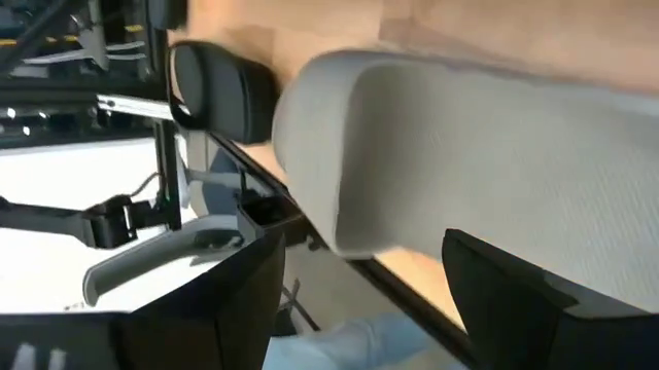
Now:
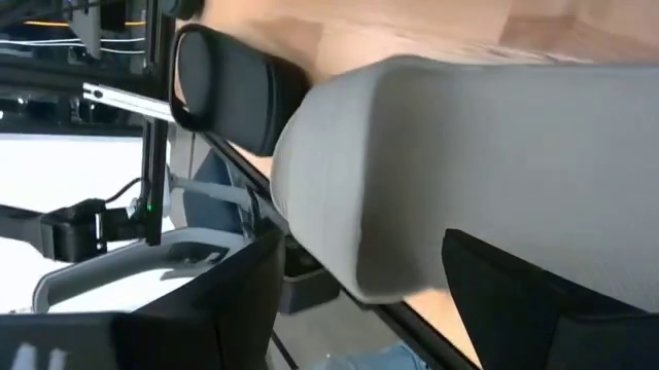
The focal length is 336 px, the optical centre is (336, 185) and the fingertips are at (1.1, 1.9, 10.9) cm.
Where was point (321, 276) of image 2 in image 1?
[293, 223]
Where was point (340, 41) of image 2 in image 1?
[289, 43]
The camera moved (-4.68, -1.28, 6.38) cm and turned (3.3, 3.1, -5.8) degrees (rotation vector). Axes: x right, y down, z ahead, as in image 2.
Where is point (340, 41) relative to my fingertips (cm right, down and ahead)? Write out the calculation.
Same point in image 1: (289, 43)
Lens distortion: small
With the camera's turn undone = (289, 43) rotated by (-3.3, -3.1, 5.8) degrees = (285, 59)
Shift in x = 285 - 340 = -55 px
Pixels from centre = 285 - 336 = -51 px
Depth = (focal length * move right - pixels from centre * move ahead) / shift = (336 * (-4.68) - (-51) * 6.38) / (-55) = (-1572.48 - (-325.38)) / (-55) = -1247.1 / (-55) = 22.7 cm
Right of the camera = (x - centre x) * depth / focal length = (340 - 336) * 22.7 / 336 = 0.3 cm
Down from the camera = (y - centre y) * depth / focal length = (41 - 185) * 22.7 / 336 = -9.7 cm
Offset = (right, down, depth) - fingertips = (0.3, -9.7, 22.7) - (1.1, 1.9, 10.9) = (-0.8, -11.6, 11.8) cm
Is that point where the fingertips would close? no
